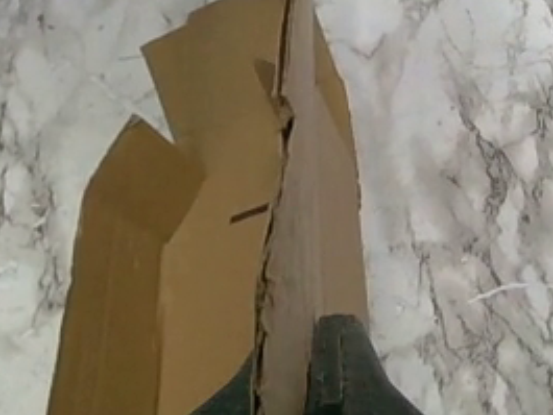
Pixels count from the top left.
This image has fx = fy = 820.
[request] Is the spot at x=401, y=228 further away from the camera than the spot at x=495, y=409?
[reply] Yes.
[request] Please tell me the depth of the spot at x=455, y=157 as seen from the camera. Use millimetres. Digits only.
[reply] 366
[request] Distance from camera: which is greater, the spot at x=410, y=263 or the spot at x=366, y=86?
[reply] spot at x=366, y=86
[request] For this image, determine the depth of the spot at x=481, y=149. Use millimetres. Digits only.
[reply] 367
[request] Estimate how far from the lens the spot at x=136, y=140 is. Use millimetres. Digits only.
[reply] 340
